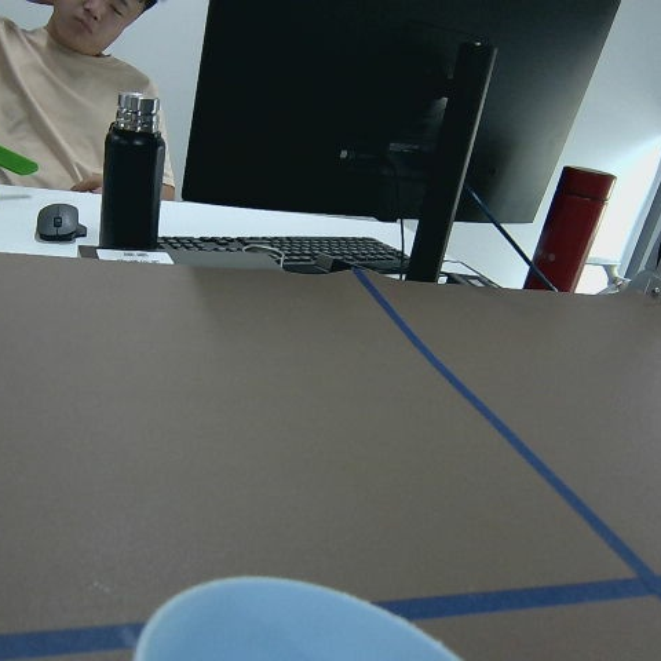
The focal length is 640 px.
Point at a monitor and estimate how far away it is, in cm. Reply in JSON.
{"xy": [394, 98], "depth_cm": 70.8}
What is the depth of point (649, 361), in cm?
55.7
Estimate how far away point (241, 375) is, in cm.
41.6
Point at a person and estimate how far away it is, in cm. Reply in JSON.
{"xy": [64, 83], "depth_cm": 142.0}
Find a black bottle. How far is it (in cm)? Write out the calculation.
Location: (134, 174)
Opposite edges: (104, 169), (163, 174)
Span in the image = sqrt((163 - 104)**2 + (174 - 169)**2) = 59 px
True span ~ 6.8 cm
Distance from the camera = focal length * true span / span in the image = 640 * 6.8 / 59 = 73.8 cm
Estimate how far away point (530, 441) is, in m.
0.40
